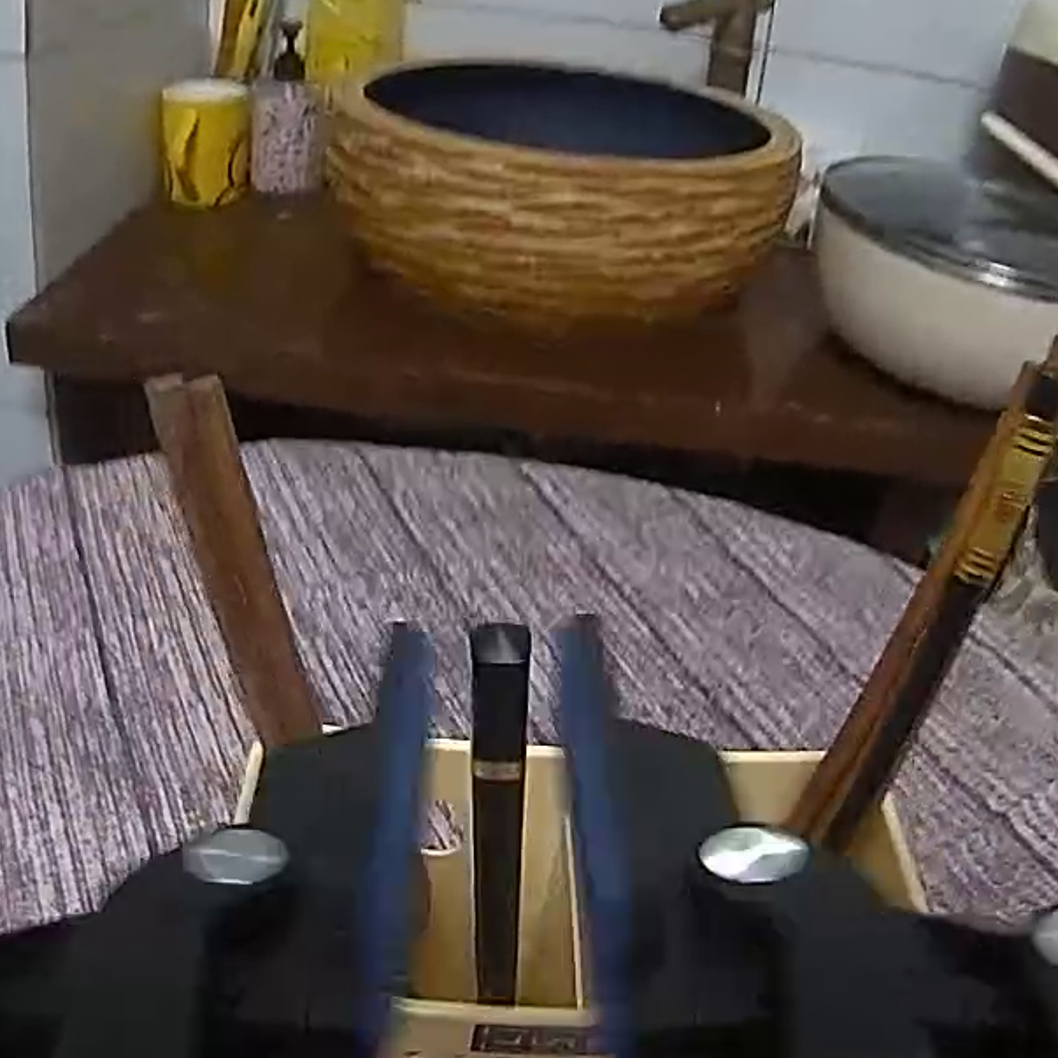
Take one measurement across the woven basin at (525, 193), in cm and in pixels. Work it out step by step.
Real span: about 33.9 cm
Edge pixels: (328, 167), (782, 227)
Span in pixels = sqrt((782 - 328)^2 + (227 - 167)^2) = 458 px
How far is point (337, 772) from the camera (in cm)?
9.2
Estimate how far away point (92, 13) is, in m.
0.81
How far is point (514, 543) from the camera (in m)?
0.56
